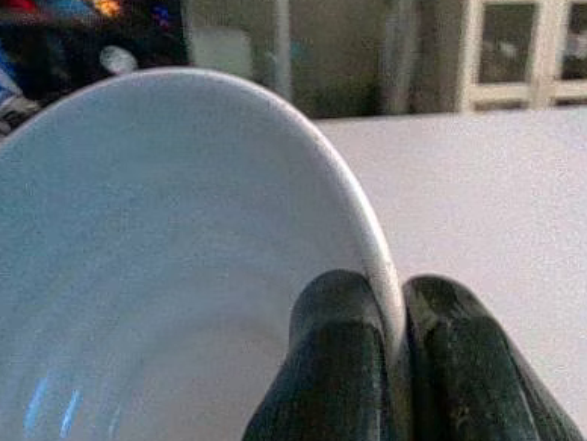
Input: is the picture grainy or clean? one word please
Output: grainy
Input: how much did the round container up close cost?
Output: i can't tell its price from a photo.
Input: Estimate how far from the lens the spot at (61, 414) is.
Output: 15.6 cm
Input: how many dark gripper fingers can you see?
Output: there are two dark gripper fingers.
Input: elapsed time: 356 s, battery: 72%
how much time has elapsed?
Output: 356 s have elapsed.
